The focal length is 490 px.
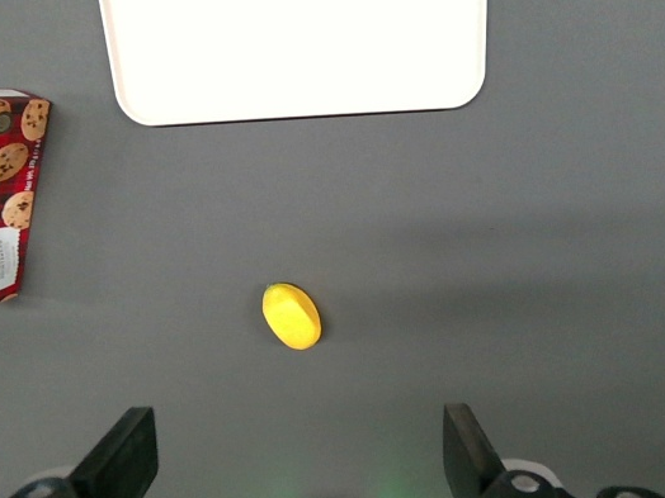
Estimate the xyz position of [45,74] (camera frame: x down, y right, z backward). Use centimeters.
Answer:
(-18.5, -30.3, -51.6)

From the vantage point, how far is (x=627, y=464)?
63.7 centimetres

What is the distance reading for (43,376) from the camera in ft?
2.05

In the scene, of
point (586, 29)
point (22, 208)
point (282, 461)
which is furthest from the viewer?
point (282, 461)

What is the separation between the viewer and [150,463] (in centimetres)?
14.5

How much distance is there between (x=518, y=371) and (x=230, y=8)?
525mm

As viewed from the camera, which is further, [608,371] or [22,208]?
[608,371]

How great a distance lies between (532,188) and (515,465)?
1.193ft

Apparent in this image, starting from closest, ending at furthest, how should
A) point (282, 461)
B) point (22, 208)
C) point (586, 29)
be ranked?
1. point (586, 29)
2. point (22, 208)
3. point (282, 461)

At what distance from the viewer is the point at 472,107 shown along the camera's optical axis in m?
0.51

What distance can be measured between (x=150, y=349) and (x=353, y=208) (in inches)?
12.09

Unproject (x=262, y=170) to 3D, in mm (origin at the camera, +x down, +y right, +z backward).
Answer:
(-86, -77, -538)

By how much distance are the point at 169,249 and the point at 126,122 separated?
5.77 inches

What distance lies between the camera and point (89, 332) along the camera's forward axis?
605mm

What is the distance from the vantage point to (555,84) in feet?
1.65

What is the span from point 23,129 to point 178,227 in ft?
0.59

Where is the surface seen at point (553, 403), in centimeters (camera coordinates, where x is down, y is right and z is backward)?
(19.4, 27.7, -61.3)

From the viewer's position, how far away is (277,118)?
1.721 ft

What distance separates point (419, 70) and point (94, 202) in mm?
385

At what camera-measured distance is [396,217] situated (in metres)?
0.55

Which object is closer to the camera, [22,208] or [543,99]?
[543,99]

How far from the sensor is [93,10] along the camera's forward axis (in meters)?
0.50
